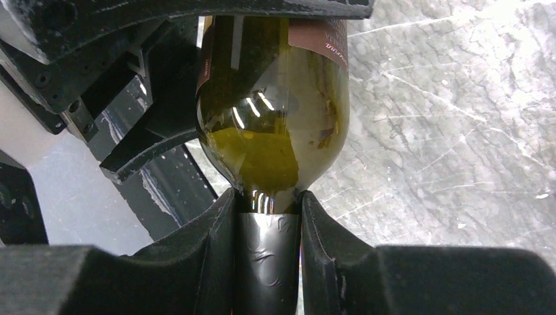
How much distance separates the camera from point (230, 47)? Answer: About 4.7 in
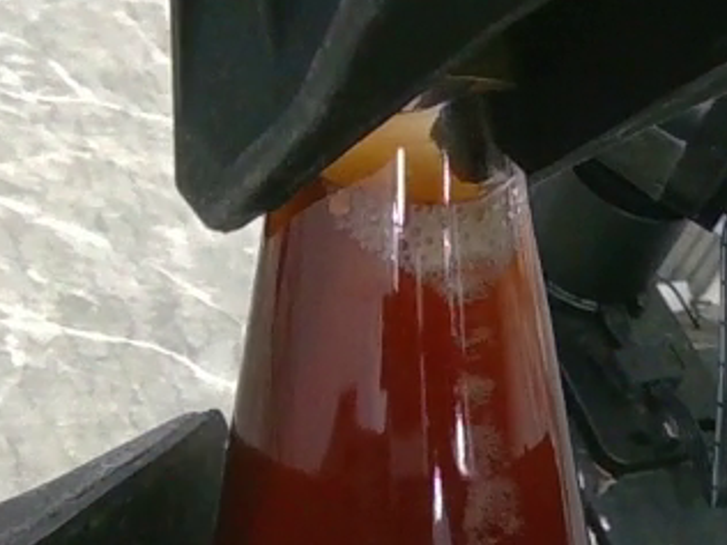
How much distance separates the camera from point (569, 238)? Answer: About 15.4 in
